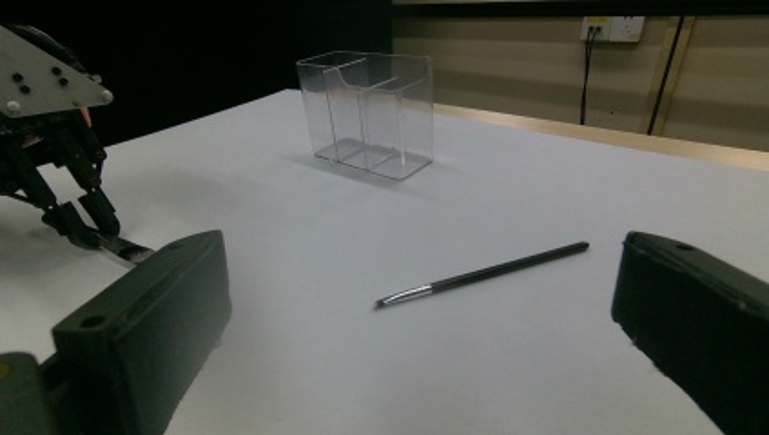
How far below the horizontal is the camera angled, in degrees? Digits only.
32
